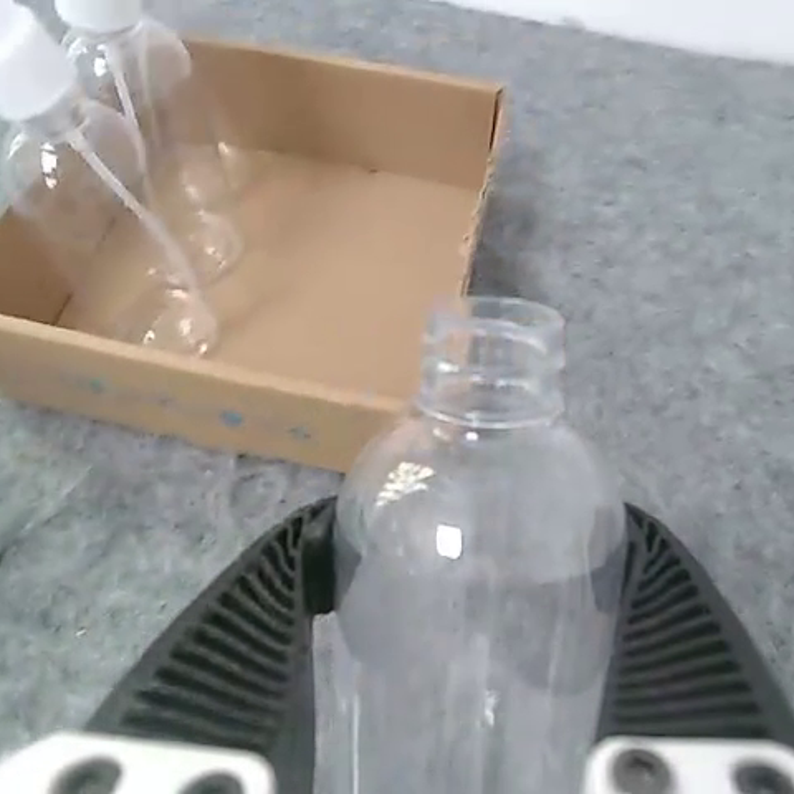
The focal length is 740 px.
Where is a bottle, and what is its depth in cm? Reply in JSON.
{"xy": [480, 530], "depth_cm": 10.9}
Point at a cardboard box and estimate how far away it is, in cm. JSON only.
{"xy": [358, 215], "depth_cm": 32.3}
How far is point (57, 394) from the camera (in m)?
0.246
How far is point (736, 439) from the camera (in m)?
0.278
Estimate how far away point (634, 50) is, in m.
0.422
